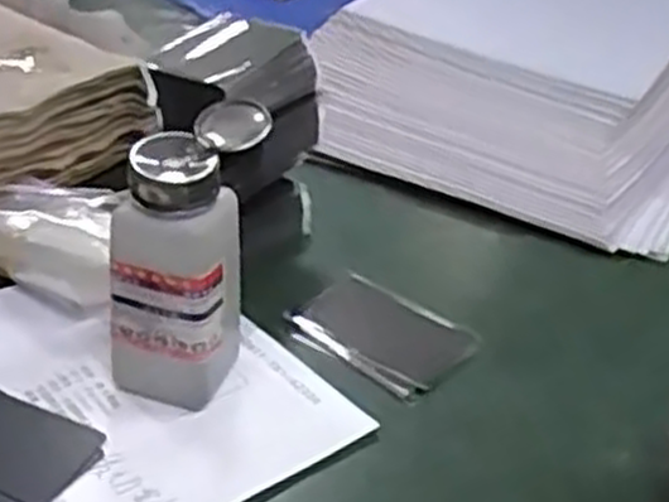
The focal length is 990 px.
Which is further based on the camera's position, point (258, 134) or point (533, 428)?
point (533, 428)

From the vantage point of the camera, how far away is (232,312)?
521 millimetres

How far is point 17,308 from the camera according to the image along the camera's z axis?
1.778 ft

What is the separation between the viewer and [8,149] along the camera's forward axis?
1.986 ft

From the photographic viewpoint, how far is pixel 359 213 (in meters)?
0.655

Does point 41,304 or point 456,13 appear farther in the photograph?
point 456,13

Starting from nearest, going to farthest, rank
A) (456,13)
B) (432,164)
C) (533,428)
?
(533,428) → (432,164) → (456,13)

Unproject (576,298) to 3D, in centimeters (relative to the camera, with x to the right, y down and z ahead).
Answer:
(13.8, 2.8, 59.9)

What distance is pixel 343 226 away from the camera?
0.642m

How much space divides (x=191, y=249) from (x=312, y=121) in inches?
7.09

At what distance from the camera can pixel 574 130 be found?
0.695m

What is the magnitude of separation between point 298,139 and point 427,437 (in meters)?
0.202

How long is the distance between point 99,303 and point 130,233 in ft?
0.369

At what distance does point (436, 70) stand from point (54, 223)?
34.1 cm

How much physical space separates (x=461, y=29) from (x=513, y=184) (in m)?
0.271

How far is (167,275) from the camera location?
1.440ft

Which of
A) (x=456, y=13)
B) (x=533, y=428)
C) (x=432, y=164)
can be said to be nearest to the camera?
(x=533, y=428)

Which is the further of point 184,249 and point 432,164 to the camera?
point 432,164

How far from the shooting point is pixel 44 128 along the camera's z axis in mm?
618

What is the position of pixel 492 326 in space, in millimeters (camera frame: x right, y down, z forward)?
(86, 42, 563)

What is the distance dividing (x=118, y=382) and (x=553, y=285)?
0.267 m

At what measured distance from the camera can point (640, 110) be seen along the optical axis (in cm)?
70.0

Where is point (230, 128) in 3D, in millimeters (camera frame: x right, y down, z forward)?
(-48, -56, 453)
